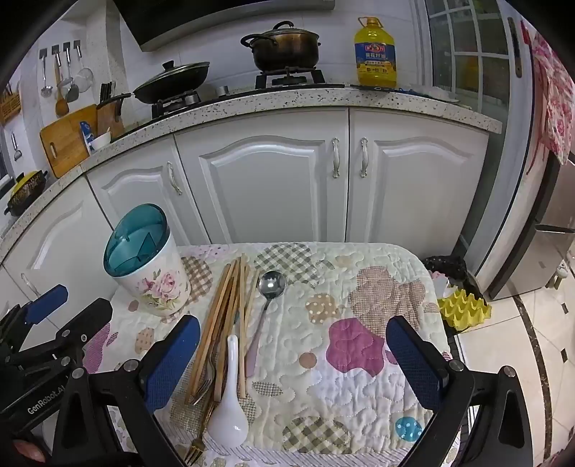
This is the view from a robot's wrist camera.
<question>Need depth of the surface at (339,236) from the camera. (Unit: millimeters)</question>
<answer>approx. 677 millimeters</answer>
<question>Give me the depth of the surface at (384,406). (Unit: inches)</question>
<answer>approx. 7 inches</answer>
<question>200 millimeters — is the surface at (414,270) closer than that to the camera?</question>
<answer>no</answer>
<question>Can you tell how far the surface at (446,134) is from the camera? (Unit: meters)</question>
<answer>approx. 0.40 meters</answer>
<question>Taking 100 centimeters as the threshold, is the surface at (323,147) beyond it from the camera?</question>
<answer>no</answer>
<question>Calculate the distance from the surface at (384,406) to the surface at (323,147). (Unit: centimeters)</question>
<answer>approx. 52 centimeters</answer>
